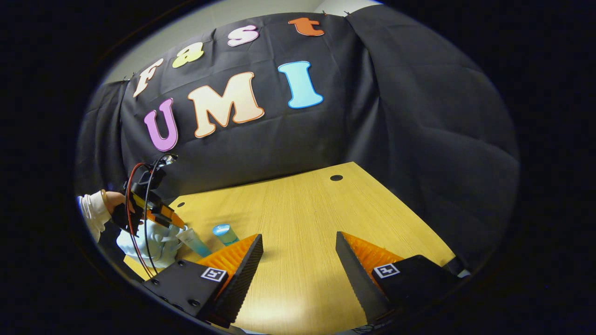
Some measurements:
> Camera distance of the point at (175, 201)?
72.4 cm.
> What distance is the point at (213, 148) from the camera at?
67.2 cm.
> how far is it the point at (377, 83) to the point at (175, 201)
149.8 cm.
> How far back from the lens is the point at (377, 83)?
62.9 cm.
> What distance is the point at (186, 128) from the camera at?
60.4 cm.
